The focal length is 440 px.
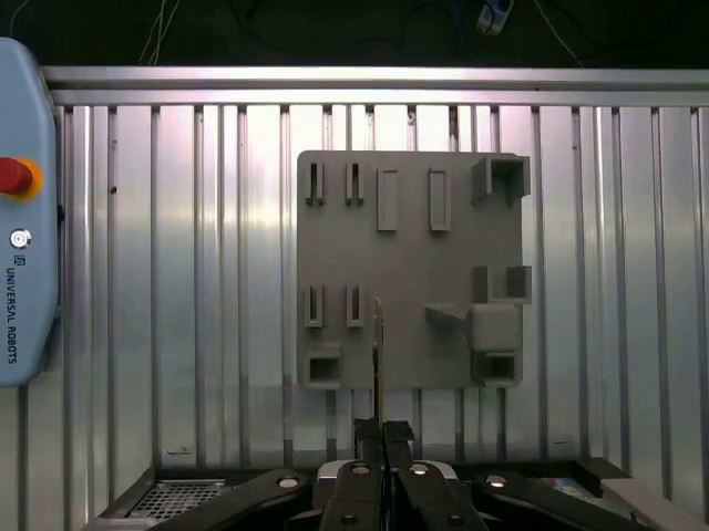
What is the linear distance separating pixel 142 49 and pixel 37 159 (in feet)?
3.565

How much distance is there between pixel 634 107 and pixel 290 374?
416 millimetres

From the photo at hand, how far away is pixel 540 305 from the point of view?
412 mm

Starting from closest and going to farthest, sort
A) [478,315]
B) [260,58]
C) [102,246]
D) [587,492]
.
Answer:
[478,315], [587,492], [102,246], [260,58]

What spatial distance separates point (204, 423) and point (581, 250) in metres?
0.387

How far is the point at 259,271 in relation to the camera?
0.403 metres

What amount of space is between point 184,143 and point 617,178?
0.414 metres

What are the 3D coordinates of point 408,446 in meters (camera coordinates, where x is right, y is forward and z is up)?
(0.018, 0.138, -0.055)

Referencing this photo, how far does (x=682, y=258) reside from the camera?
41.8 cm

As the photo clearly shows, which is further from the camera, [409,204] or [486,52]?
[486,52]

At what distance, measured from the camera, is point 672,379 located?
41.4 centimetres

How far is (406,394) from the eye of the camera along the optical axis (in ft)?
1.329

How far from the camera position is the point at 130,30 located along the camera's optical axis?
49.11 inches

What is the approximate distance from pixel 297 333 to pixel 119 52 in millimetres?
1254

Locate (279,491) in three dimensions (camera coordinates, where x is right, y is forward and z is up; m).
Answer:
(-0.017, 0.103, -0.052)

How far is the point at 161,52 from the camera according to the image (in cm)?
124.4

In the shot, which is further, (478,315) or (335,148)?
(335,148)

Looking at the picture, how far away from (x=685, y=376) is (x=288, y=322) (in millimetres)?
380

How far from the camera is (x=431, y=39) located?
1264 mm

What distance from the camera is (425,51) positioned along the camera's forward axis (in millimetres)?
1262

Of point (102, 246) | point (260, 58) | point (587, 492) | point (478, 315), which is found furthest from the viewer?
point (260, 58)

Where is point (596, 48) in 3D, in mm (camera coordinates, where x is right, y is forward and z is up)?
(720, 1281, 663)

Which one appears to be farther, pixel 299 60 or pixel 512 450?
pixel 299 60
